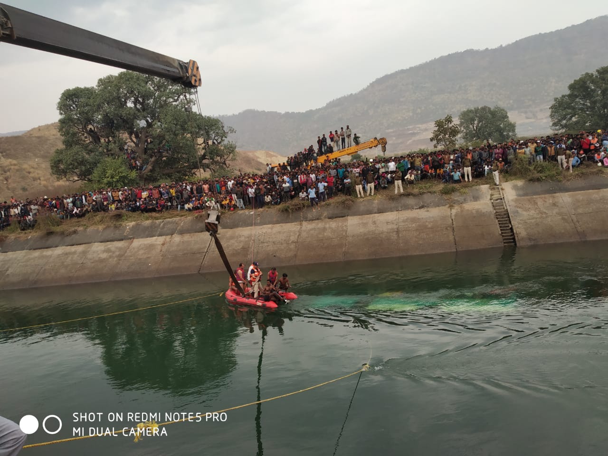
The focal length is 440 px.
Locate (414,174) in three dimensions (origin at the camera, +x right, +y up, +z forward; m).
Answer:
(7.68, 3.70, 30.55)

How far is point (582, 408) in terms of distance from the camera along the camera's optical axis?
930 centimetres

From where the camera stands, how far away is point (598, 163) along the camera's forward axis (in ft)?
87.2

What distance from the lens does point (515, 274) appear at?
19.2m

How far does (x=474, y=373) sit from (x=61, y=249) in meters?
33.1

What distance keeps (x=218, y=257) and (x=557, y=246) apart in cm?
2056

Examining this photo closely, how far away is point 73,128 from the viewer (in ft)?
160

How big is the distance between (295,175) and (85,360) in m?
19.9

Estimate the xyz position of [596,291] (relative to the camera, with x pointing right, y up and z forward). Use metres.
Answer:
(10.25, -2.24, 15.43)

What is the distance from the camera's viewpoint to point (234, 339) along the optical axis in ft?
55.0

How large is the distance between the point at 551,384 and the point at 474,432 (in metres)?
2.57

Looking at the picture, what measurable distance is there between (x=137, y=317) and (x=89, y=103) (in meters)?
34.9

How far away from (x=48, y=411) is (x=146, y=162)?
4008cm

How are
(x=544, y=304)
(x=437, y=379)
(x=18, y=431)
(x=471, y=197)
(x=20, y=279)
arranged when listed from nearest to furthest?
1. (x=18, y=431)
2. (x=437, y=379)
3. (x=544, y=304)
4. (x=471, y=197)
5. (x=20, y=279)

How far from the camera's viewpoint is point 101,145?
158 ft

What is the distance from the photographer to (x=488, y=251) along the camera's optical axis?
24.7m

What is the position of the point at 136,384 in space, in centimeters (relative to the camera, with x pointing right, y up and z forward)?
(-521, -489, 1373)

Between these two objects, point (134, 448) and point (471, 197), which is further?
point (471, 197)

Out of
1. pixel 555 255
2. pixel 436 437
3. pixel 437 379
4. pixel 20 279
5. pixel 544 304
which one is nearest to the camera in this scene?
pixel 436 437

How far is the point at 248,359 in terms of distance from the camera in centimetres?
1452

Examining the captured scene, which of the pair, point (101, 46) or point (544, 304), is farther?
point (544, 304)

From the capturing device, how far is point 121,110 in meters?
47.8

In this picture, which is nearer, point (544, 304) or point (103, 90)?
point (544, 304)
